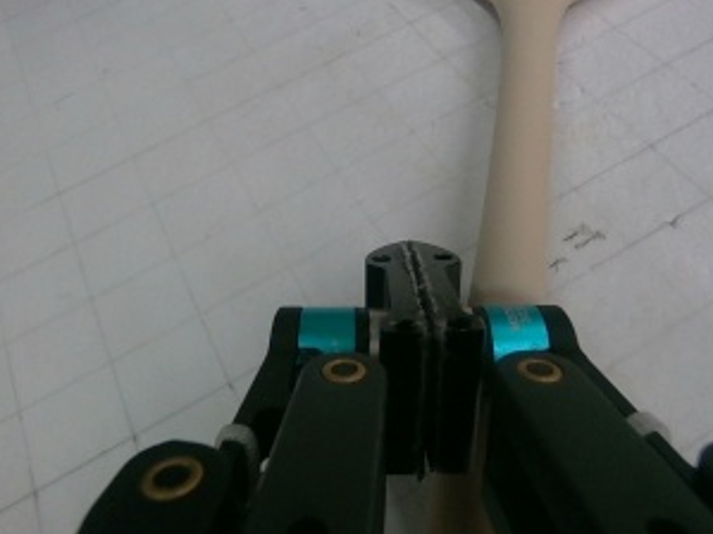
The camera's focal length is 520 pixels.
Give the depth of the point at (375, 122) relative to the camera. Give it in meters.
Roughly 0.148 meters from the viewpoint.
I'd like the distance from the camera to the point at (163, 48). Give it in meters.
Looks like 0.177 meters.
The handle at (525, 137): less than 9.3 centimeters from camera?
No.
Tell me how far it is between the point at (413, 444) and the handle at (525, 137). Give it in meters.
It comes to 0.090 meters.
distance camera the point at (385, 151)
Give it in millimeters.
143 millimeters.
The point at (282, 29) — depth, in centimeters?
The depth is 17.3 centimeters.
